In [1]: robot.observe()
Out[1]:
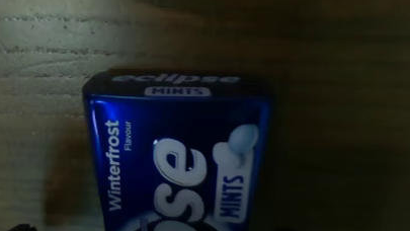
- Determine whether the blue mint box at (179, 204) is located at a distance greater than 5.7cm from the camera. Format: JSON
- {"answer": true}
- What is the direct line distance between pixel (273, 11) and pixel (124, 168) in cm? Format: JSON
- {"answer_cm": 5.1}
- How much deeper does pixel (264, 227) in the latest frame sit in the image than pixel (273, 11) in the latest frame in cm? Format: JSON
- {"answer_cm": 2.2}
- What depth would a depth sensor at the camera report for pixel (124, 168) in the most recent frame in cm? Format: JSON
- {"answer_cm": 7.0}
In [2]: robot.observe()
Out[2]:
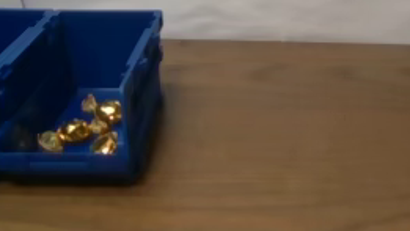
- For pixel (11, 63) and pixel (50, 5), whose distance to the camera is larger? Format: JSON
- {"answer": "pixel (50, 5)"}
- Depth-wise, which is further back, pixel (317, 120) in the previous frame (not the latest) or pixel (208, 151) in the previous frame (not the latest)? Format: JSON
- {"answer": "pixel (317, 120) in the previous frame (not the latest)"}
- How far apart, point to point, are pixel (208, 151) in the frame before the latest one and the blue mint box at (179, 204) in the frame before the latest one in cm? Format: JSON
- {"answer_cm": 1.4}
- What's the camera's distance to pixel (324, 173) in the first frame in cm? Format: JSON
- {"answer_cm": 10.0}
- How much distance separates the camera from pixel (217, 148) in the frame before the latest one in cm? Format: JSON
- {"answer_cm": 7.1}
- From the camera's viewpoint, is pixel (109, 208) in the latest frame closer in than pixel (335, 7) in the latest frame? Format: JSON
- {"answer": true}
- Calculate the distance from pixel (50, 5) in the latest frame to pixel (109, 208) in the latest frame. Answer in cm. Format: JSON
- {"answer_cm": 32.0}
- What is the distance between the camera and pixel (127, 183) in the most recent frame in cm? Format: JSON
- {"answer_cm": 39.3}
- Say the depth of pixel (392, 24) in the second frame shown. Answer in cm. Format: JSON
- {"answer_cm": 57.1}
